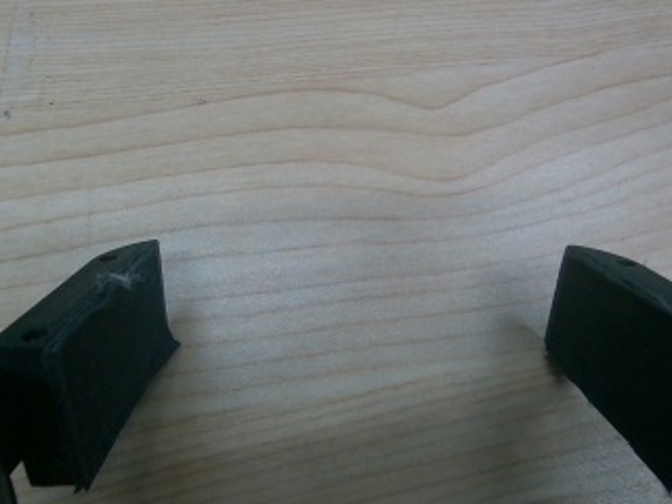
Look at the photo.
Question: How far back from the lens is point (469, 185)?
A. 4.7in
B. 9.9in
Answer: A. 4.7in

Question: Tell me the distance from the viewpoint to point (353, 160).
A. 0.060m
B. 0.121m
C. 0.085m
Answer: B. 0.121m

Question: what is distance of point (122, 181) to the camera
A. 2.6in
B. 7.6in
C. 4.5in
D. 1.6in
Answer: C. 4.5in

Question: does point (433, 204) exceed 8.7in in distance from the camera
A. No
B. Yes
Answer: A. No

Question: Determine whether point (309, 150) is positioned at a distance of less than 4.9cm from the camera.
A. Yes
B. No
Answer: B. No

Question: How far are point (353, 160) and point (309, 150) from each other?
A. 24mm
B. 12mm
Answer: B. 12mm

